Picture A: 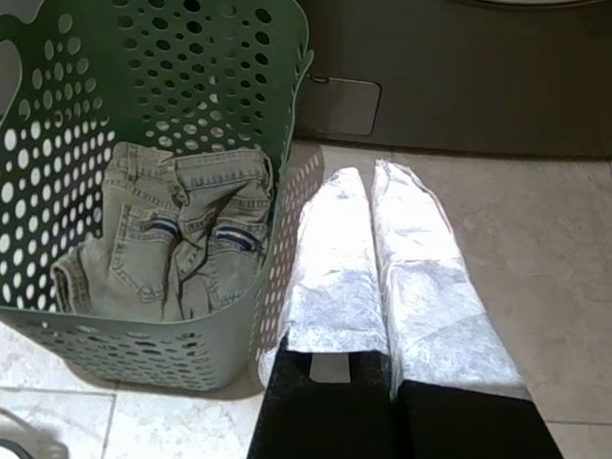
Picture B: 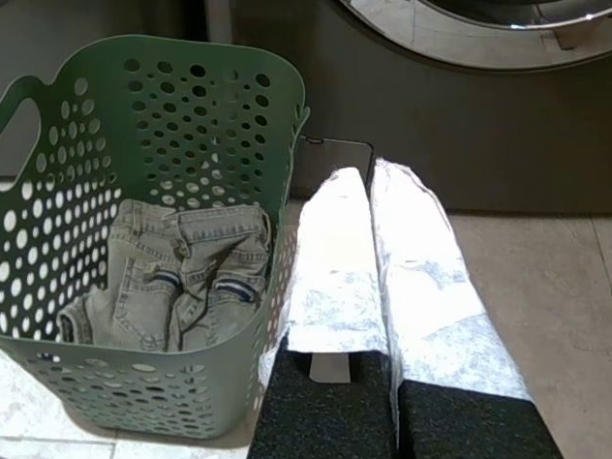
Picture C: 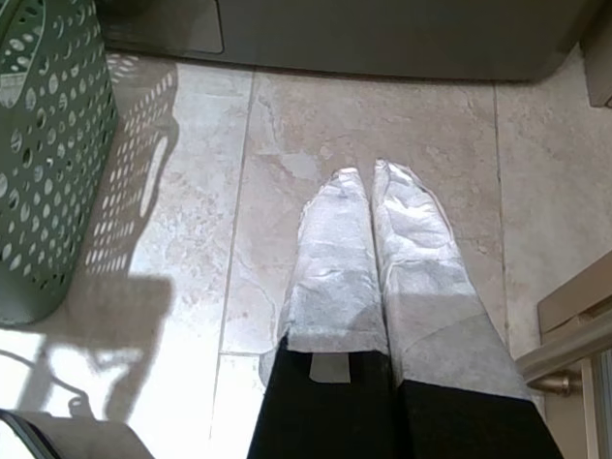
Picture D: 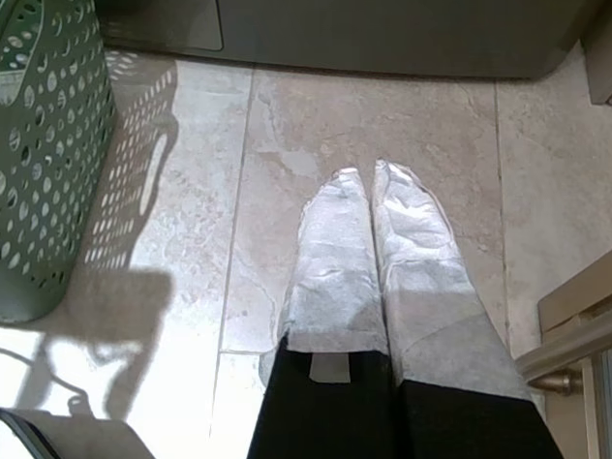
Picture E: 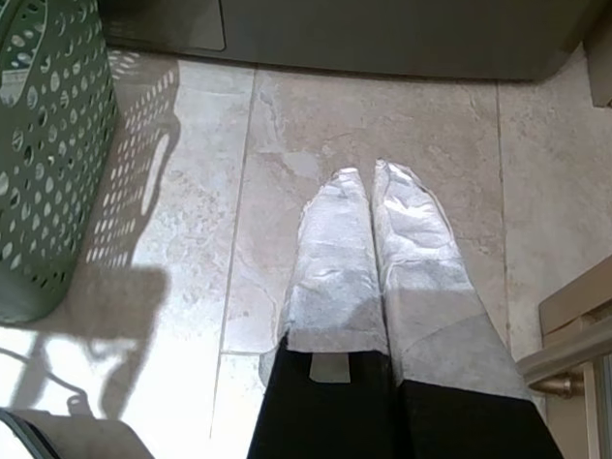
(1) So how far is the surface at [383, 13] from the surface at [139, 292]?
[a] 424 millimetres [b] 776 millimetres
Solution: a
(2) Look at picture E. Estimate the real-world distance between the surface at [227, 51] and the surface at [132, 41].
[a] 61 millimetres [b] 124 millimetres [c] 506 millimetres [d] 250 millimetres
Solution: b
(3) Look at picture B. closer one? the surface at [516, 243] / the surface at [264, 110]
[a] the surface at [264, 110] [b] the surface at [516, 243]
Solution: a
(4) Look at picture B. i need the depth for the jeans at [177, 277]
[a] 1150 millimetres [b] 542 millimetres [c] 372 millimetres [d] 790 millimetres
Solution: d
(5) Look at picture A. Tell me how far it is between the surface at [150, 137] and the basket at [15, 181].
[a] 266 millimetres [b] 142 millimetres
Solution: a
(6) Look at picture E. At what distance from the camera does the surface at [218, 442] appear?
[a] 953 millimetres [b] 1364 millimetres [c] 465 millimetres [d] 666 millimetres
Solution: d
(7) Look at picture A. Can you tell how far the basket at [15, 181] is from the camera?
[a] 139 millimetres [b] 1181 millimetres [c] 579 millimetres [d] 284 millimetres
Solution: c
